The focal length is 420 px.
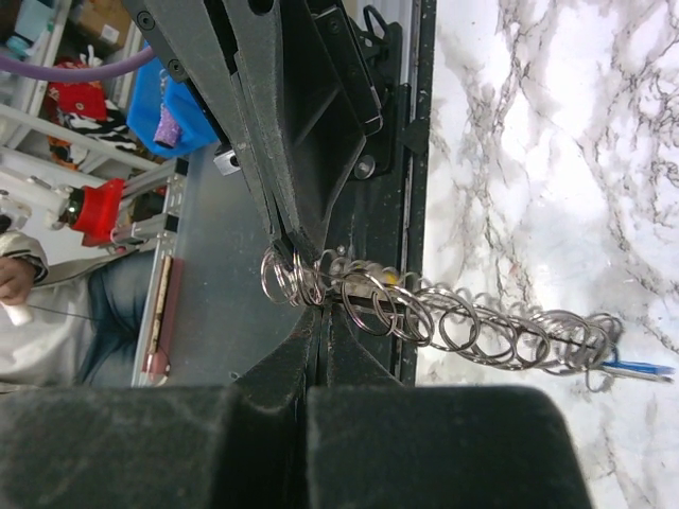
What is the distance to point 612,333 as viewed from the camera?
29.8cm

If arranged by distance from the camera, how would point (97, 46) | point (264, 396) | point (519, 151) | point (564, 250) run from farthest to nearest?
point (97, 46)
point (519, 151)
point (564, 250)
point (264, 396)

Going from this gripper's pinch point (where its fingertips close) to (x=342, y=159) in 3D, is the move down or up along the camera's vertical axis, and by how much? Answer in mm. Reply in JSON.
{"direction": "up", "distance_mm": 56}

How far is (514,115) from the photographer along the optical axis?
386 mm

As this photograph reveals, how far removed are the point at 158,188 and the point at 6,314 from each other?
0.423m

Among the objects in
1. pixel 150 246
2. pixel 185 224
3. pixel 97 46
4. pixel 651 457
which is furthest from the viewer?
pixel 97 46

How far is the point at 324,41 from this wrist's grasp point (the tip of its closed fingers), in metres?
0.101

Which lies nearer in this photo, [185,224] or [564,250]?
[564,250]

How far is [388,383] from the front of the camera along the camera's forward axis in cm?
7.9

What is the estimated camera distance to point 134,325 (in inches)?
39.81

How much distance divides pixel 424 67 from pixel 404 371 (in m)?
0.341

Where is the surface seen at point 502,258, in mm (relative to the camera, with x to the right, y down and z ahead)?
(140, 1, 364)

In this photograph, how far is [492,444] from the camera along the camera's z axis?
1.22 inches

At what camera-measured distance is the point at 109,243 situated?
3.175 feet

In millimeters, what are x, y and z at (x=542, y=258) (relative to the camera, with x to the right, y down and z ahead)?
(165, 1, 341)

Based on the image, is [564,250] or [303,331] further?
[564,250]

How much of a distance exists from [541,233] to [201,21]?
0.307 meters

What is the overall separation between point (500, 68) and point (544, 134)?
0.092m

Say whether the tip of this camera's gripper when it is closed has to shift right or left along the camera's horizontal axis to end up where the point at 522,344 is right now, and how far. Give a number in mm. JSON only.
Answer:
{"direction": "right", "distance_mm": 154}

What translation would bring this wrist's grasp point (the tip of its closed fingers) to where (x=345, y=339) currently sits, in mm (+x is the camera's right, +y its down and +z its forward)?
(7, 2, -43)

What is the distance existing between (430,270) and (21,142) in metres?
2.242

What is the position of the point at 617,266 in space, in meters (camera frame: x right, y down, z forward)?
(0.203, 0.007, 0.304)

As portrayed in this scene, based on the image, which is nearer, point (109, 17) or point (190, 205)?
point (190, 205)

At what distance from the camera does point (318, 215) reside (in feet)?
0.424

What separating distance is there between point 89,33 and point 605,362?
7.503 ft

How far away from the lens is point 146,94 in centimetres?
79.4

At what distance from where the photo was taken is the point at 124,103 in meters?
1.841
